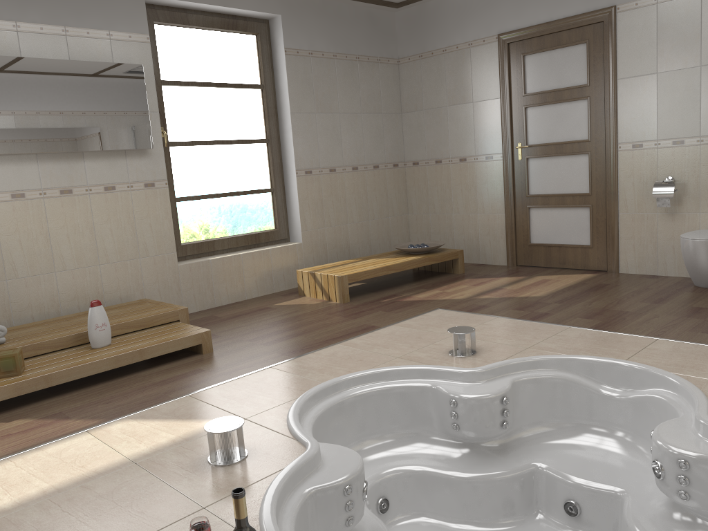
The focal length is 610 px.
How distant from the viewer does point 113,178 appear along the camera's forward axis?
14.5 feet

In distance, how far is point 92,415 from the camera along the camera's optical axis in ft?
9.37

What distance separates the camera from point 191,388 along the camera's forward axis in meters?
3.13

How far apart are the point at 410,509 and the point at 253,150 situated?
3.54 meters

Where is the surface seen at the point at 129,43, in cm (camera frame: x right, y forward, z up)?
(-163, 444, 161)

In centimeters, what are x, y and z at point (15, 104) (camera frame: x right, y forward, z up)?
(-214, 387, 102)

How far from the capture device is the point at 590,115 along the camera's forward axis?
5.10 metres

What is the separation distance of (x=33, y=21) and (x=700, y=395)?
4.36 m

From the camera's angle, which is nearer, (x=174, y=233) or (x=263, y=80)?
(x=174, y=233)

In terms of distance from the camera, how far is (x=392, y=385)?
309cm

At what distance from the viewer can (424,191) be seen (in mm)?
6470

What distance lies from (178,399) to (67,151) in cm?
210

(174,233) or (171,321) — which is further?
(174,233)

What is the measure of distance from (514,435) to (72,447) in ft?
6.65

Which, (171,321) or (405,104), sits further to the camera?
(405,104)

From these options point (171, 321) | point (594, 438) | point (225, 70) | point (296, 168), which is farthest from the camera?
point (296, 168)

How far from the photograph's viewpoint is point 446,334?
3734 mm

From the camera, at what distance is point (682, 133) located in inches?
182

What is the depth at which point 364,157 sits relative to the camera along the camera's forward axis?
6.17 metres

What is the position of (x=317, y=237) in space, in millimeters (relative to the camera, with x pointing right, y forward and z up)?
(-343, 5796, 265)

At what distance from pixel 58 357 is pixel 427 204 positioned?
4.08 metres

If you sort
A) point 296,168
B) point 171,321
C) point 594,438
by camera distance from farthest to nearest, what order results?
1. point 296,168
2. point 171,321
3. point 594,438

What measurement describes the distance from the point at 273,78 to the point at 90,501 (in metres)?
4.29
